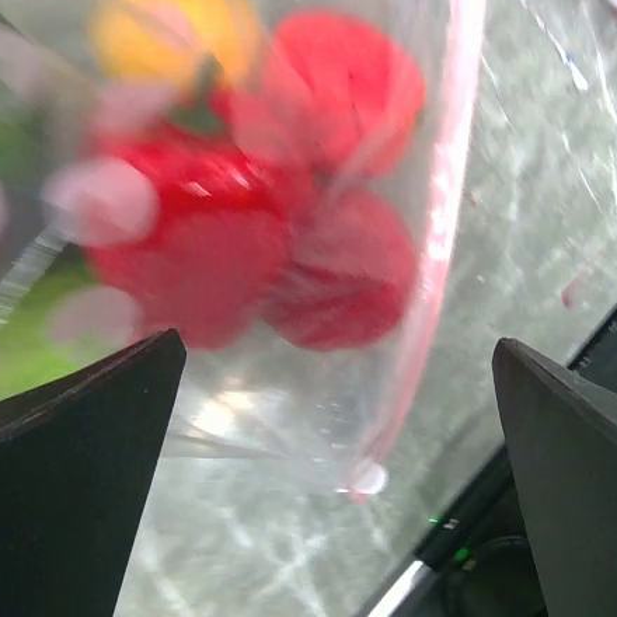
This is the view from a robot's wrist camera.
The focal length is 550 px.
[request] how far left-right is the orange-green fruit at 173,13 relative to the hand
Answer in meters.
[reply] Maybe 0.059 m left.
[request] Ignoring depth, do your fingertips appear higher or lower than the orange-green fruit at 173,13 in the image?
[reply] In the image, the fingertips appear lower than the orange-green fruit at 173,13.
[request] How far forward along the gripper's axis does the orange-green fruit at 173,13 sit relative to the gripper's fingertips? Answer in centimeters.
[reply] I'd say 11.0 cm.
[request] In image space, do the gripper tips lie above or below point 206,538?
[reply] In the photo, the gripper tips are above point 206,538.
